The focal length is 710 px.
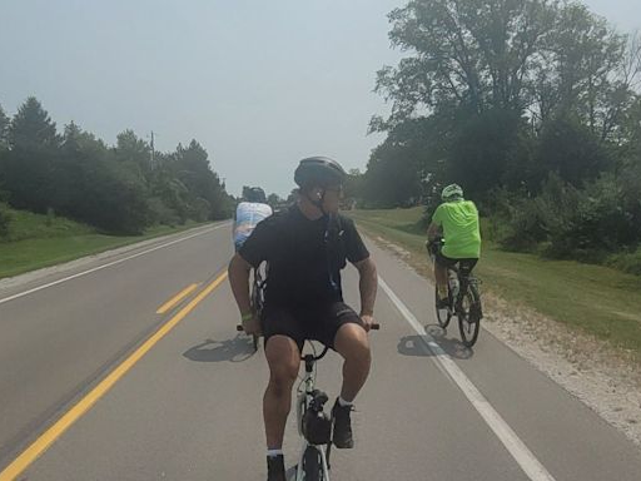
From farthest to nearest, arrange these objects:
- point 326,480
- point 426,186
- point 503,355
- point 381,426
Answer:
point 426,186 → point 503,355 → point 381,426 → point 326,480

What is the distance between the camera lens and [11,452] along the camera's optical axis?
513 centimetres

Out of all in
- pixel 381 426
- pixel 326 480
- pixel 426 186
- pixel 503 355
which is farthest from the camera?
pixel 426 186

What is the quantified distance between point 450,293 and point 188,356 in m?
3.69

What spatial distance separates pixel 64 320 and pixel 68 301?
2436 millimetres

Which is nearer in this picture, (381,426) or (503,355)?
(381,426)

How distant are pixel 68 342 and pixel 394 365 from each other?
4.38 m

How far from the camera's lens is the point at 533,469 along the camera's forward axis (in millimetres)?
4823

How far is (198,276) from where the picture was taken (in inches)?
705

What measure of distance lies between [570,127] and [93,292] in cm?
3786

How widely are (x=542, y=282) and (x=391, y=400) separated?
1398 cm

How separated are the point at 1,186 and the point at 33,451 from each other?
56.5 m

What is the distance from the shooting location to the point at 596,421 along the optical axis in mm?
5915

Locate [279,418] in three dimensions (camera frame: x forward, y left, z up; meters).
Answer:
(3.99, 0.23, -1.00)

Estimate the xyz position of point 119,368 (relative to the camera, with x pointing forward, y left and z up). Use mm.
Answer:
(7766, 2205, -1408)

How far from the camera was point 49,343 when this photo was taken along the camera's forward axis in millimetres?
9285

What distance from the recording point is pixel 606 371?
7.79 metres

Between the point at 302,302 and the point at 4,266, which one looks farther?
the point at 4,266

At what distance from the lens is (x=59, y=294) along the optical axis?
1464 centimetres

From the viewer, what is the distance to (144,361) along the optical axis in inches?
321

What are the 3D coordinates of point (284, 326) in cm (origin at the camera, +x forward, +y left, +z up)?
(410, 21, -49)

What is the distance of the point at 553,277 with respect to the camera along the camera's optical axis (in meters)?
23.1

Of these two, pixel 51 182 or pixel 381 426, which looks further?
pixel 51 182
